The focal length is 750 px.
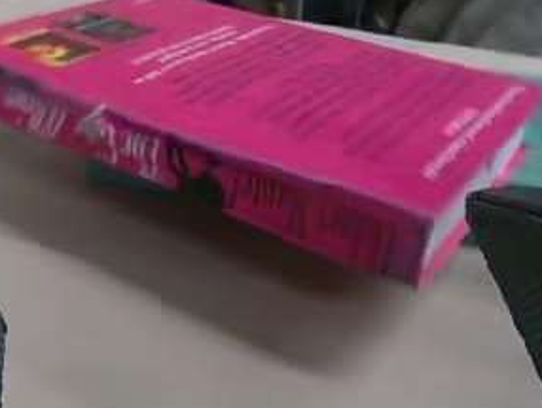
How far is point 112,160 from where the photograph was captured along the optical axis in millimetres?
297

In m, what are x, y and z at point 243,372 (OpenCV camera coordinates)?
(-0.009, 0.055, 0.244)

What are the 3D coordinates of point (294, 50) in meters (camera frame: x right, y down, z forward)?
(0.011, -0.078, 0.391)

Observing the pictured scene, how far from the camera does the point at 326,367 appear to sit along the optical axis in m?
0.259

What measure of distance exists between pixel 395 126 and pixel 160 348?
0.137m

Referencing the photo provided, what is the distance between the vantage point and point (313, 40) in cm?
40.8

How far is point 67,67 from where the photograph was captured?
0.326 meters

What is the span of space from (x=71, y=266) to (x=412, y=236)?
4.89 inches

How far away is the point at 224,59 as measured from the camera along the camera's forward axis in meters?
0.364

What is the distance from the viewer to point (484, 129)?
32.4 cm

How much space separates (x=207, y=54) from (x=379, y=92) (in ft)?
0.278

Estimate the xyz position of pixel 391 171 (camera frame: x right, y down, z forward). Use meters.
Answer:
(0.041, -0.011, 0.274)

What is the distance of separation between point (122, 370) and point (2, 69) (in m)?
0.156

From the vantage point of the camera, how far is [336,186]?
25.9 centimetres

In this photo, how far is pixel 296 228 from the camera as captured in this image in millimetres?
268

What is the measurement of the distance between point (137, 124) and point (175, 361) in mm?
96

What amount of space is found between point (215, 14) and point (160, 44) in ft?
0.225

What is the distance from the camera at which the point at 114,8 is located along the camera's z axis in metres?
0.416
